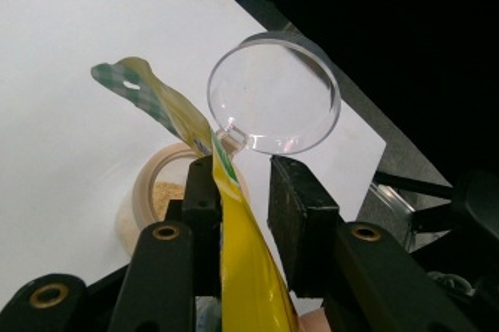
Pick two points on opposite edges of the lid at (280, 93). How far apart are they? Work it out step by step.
Physical size ≈ 7.6 cm
Opposite edges: (207, 93), (340, 93)
Size in the image = 340 − 207 = 133 px
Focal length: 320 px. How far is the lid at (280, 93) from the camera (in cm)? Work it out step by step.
Distance from the camera = focal length × physical size / size in the image = 320 × 7.6 / 133 = 18.3 cm
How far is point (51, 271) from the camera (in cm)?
24.7
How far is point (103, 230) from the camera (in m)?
0.271
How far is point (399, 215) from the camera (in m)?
1.420
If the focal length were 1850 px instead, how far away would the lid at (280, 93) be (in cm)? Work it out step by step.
Distance from the camera = focal length × physical size / size in the image = 1850 × 7.6 / 133 = 105.7 cm
